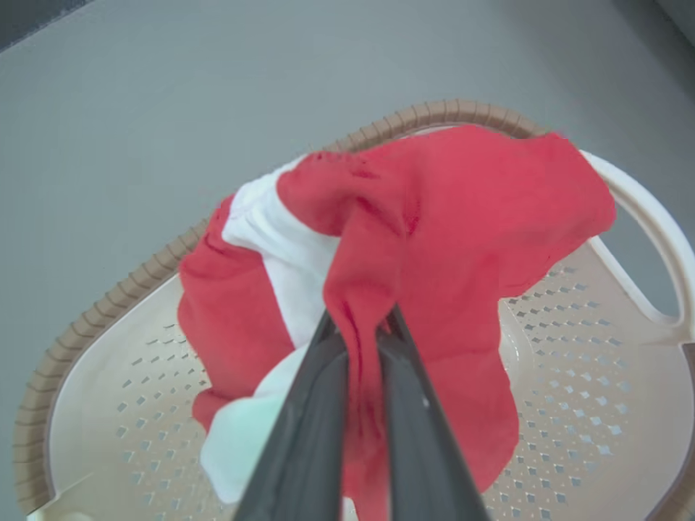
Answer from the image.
<question>Which of the cream basket at [584, 375] and the surface at [209, 202] is at the front, depth-wise? Use a full sentence.</question>
<answer>Between the cream basket at [584, 375] and the surface at [209, 202], the one that comes first in depth is the cream basket at [584, 375].</answer>
<question>does the camera sit more than 10 cm from the surface at [142, 488]
(Y/N)</question>
<answer>Y.</answer>
<question>Estimate the distance from the camera to the surface at [135, 451]. Use a full sentence.</question>
<answer>The camera sees the surface at [135, 451] at a depth of 19.8 cm.</answer>
<question>what is distance of the surface at [151, 367] to the camera
Use a full sentence.</question>
<answer>The surface at [151, 367] sits 21.2 cm from the camera.</answer>
<question>Determine the distance from the cream basket at [584, 375] to the surface at [664, 352]. Use a full sentence.</question>
<answer>In the real scene, the cream basket at [584, 375] and the surface at [664, 352] are separated by 5.5 cm, point to point.</answer>
<question>The surface at [24, 154] and the surface at [664, 352]: which one is nearer to the camera? Use a full sentence.</question>
<answer>Comparing the surface at [24, 154] with the surface at [664, 352], the nearer to the camera is the surface at [664, 352].</answer>
<question>In this image, is the surface at [126, 319] over 13 cm away from the camera? (Y/N)</question>
<answer>Y.</answer>
